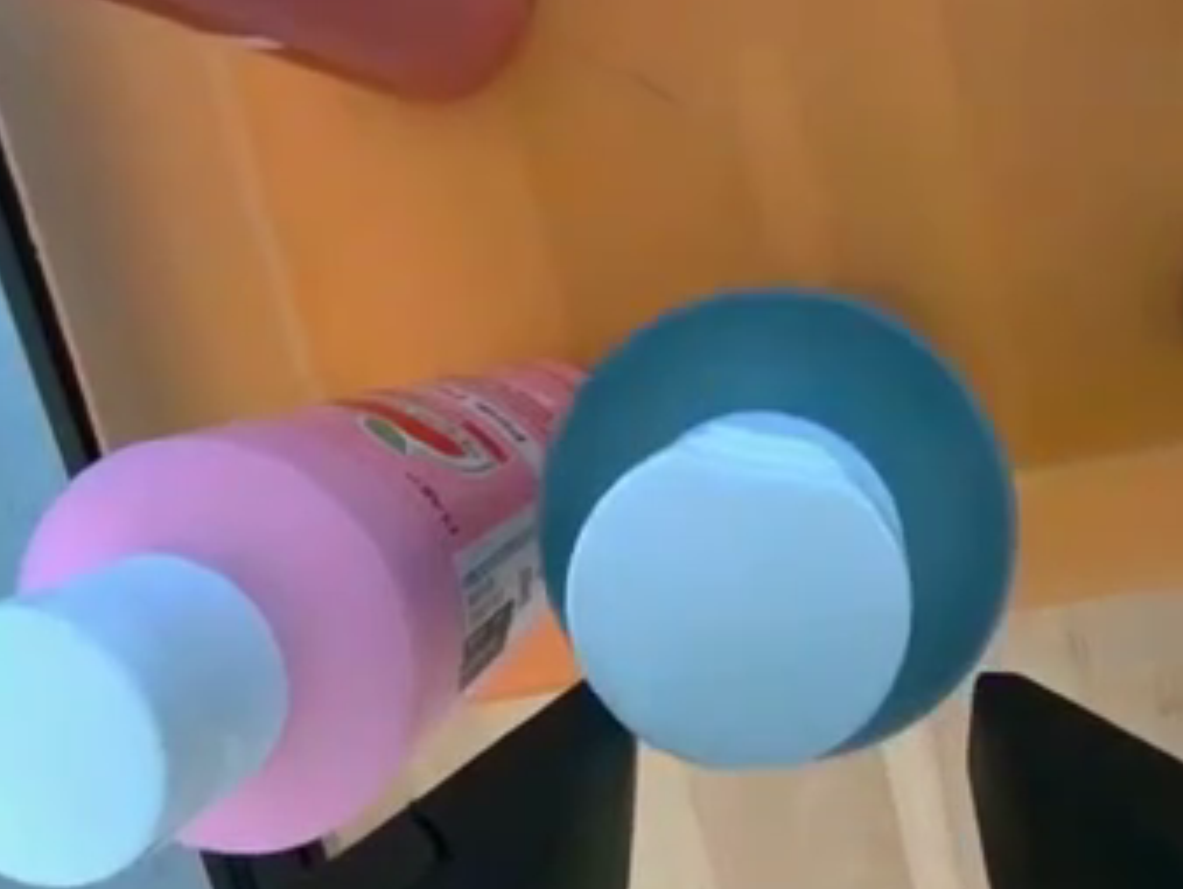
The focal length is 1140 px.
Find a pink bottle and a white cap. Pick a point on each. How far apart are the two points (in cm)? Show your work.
Pink bottle: at (232, 670), depth ≈ 11.1 cm
White cap: at (768, 575), depth ≈ 8.6 cm
Offset in the image plane ≈ 5.2 cm
Depth offset = 11.1 - 8.6 = 2.5 cm
Total distance = √(offset in the image plane² + depth offset²) = √(5.2² + 2.5²) = 5.8 cm
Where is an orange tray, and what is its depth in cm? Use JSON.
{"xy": [1037, 407], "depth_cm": 24.0}
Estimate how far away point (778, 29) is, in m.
0.23
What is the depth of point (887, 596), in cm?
8.5
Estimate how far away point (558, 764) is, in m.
0.08
